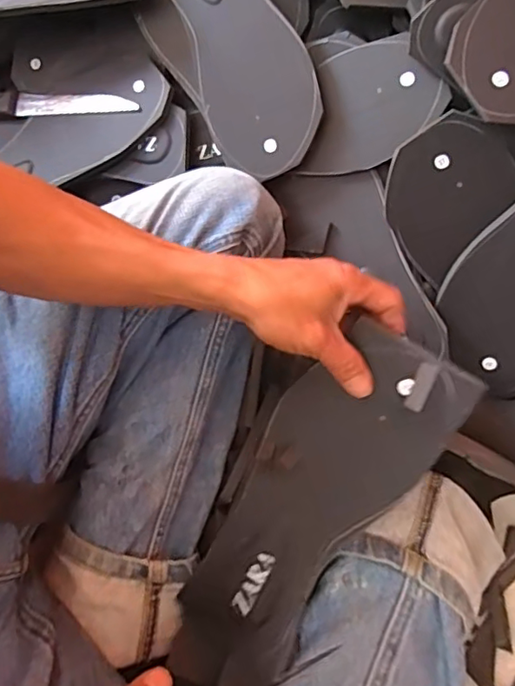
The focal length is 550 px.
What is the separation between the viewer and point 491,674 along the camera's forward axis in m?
0.491

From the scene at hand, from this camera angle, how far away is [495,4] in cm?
36.3

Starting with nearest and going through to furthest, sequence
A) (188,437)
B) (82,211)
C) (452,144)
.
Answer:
(82,211) → (452,144) → (188,437)

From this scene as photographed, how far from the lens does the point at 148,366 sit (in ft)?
1.457

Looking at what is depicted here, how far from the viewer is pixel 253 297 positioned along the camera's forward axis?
0.349 metres

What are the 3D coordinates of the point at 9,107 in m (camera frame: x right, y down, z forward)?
(-0.249, -0.236, 0.507)

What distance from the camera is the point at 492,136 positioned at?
0.402 m

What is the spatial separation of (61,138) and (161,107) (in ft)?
0.358

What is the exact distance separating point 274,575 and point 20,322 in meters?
0.256

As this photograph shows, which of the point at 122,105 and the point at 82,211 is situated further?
the point at 122,105

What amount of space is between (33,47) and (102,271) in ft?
1.153

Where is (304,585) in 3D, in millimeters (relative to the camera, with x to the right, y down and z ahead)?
(31, 159, 430)

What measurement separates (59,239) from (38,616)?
25.6 centimetres

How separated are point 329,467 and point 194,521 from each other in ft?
0.446

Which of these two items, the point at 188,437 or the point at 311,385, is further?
the point at 188,437

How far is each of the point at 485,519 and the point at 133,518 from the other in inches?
10.53

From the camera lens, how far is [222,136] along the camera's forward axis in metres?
0.461

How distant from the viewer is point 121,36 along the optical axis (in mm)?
489

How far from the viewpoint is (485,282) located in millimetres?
449

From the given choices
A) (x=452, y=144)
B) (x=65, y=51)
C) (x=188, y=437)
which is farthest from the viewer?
(x=65, y=51)

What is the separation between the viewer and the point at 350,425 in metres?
0.403

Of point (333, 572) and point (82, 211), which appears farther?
point (333, 572)

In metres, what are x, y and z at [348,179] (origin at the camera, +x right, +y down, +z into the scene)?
(0.079, -0.143, 0.463)
